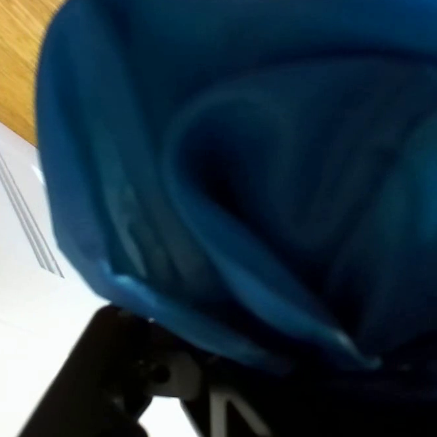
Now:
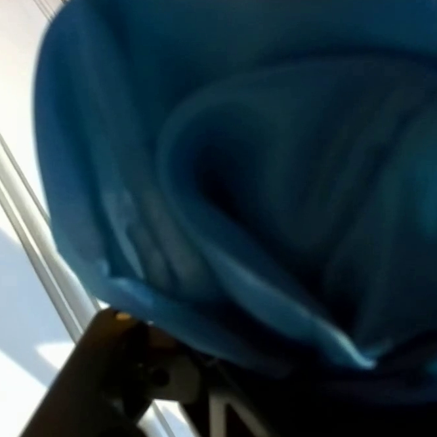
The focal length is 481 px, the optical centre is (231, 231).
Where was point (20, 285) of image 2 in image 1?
out of view
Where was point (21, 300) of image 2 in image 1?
out of view
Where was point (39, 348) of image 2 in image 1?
out of view
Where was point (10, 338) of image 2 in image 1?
out of view
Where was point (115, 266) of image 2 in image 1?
on the gripper
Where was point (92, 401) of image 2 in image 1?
on the gripper
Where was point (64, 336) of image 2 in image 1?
out of view
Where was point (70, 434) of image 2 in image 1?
on the gripper
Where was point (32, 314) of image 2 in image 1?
out of view
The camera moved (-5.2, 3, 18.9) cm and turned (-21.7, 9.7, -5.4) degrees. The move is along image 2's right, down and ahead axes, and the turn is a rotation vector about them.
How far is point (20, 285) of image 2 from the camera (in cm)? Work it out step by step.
Match in image 1: out of view, so can't triangulate
Depth by eye ≈ 24.5 cm
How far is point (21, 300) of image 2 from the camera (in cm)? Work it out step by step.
Match in image 1: out of view, so can't triangulate
Depth by eye ≈ 23.6 cm
